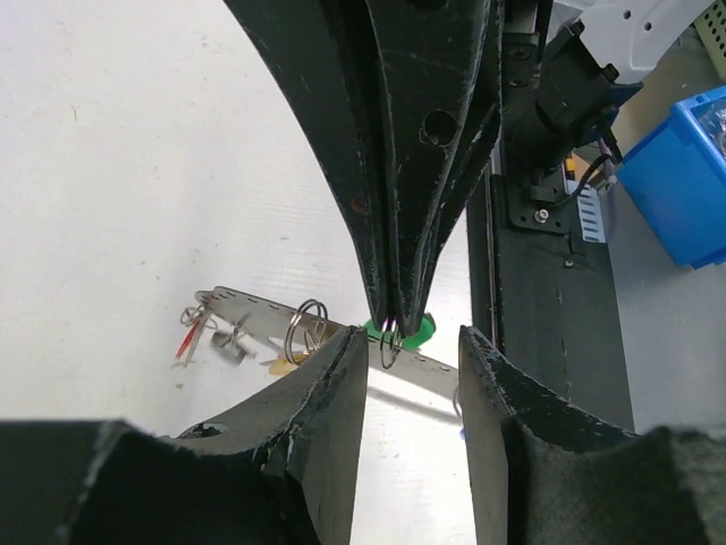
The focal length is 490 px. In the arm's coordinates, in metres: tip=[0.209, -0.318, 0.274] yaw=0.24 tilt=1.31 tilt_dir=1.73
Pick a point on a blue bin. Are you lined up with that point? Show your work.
Blue bin: pixel (706, 218)
Going straight down, the gripper lands at: (319, 431)
Gap right in the picture ≈ 0.354 m
Gap up in the picture ≈ 0.209 m
Picture right, in the arm's axes = (cos(yaw), sin(yaw)) = (cos(0.24), sin(0.24)) = (0.971, 0.238)
Picture up, in the arm's axes = (-sin(yaw), cos(yaw)) = (-0.238, 0.971)
Move = gap right · picture right + gap up · picture up = 0.354 · (0.971, 0.238) + 0.209 · (-0.238, 0.971) = (0.294, 0.287) m
New position = tip + move = (0.209, -0.318) + (0.294, 0.287) = (0.503, -0.031) m
Length of the move = √(0.294² + 0.287²) = 0.411 m
Lined up (within 0.02 m)? 0.411 ≥ 0.02, so no
